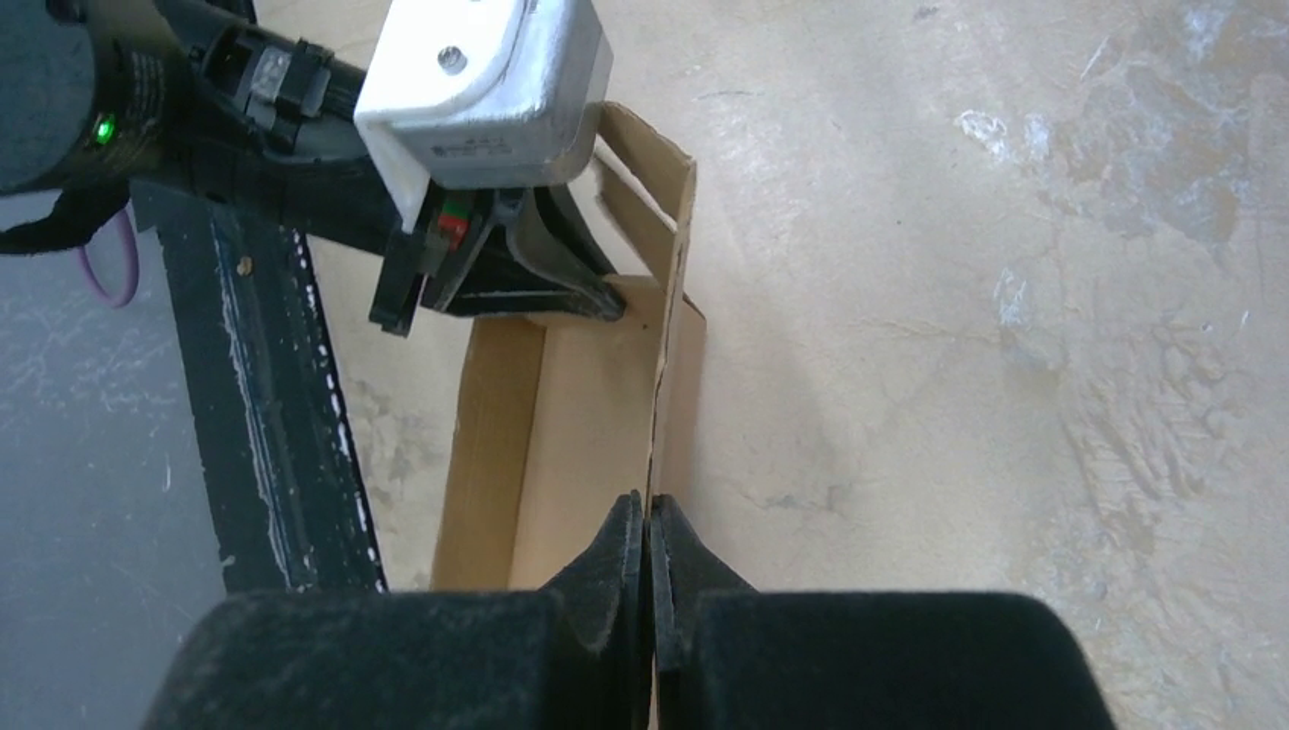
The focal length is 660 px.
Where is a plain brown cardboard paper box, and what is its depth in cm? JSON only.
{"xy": [579, 388], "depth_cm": 32.7}
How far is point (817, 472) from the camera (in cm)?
30.7
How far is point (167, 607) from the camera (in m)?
0.422
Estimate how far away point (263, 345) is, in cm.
41.3
